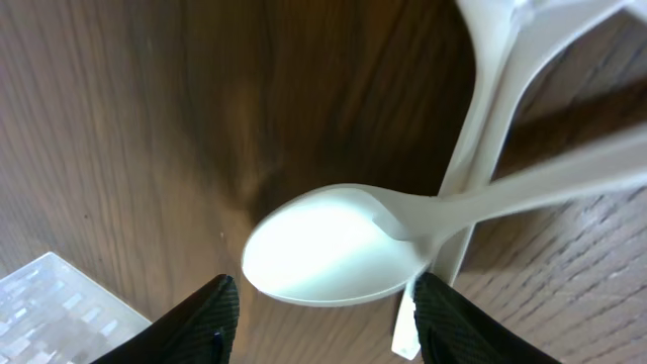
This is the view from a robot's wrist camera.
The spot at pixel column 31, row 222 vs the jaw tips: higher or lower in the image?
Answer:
Higher.
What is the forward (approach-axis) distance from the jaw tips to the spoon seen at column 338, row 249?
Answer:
Approximately 0.5 centimeters.
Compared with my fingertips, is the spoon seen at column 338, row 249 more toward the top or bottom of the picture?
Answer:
Top.
